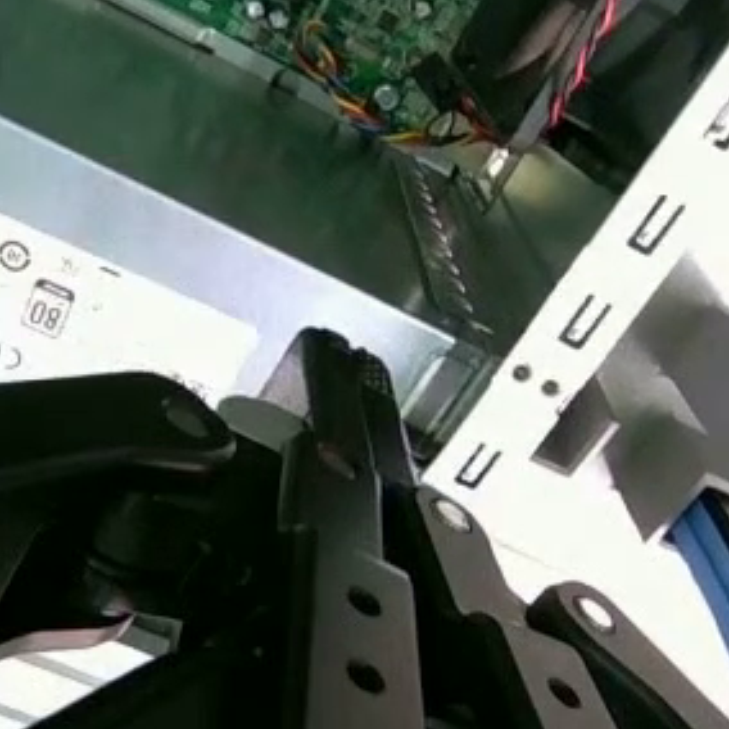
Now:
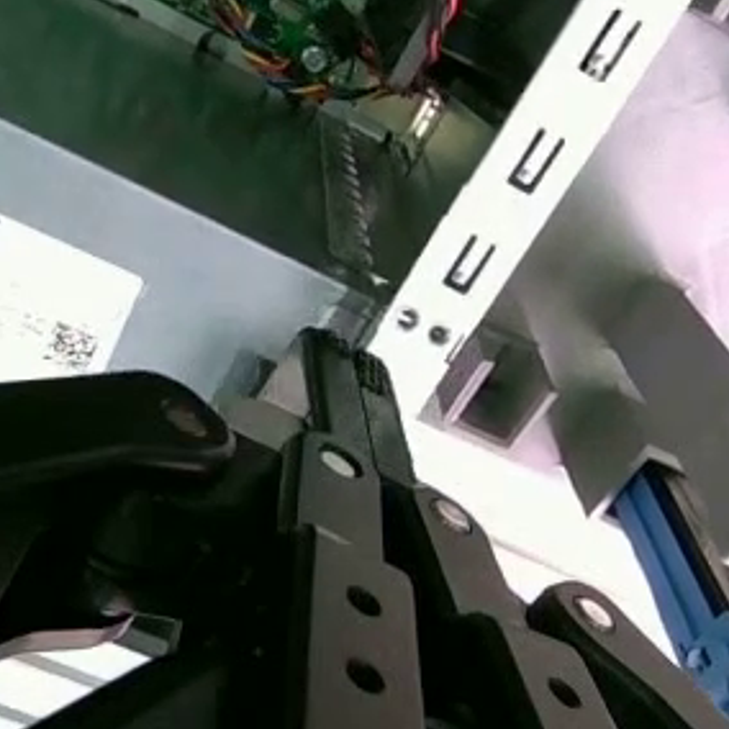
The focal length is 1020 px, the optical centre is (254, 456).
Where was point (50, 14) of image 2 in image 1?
[138, 57]
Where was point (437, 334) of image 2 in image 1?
[550, 388]
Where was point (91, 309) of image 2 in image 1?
[205, 359]
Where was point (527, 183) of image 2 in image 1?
[646, 246]
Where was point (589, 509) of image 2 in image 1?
[646, 534]
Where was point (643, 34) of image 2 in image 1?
out of view
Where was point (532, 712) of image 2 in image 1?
on the gripper
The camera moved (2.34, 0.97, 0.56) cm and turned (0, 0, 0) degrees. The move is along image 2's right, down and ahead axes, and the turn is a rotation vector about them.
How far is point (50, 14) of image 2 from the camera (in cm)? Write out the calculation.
Match in image 1: (138, 57)
Lens distortion: small
With the camera's turn undone = (138, 57) rotated by (0, 0, 0) degrees = (138, 57)
Disparity in x = 138 − 50 = 88 px
Pixels from centre = 138 − 254 = -116 px
Depth = (focal length × move right − pixels from centre × move ahead) / disparity = (1020 × 2.34 − (-116) × 0.56) / 88 = (2386.8 − (-64.96)) / 88 = 2451.76 / 88 = 27.9 cm
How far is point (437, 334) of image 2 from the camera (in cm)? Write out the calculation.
Match in image 1: (550, 388)
Lens distortion: small
With the camera's turn undone = (550, 388) rotated by (0, 0, 0) degrees = (550, 388)
Disparity in x = 550 − 437 = 113 px
Pixels from centre = 550 − 254 = 296 px
Depth = (focal length × move right − pixels from centre × move ahead) / disparity = (1020 × 2.34 − 296 × 0.56) / 113 = (2386.8 − 165.76) / 113 = 2221.04 / 113 = 19.7 cm
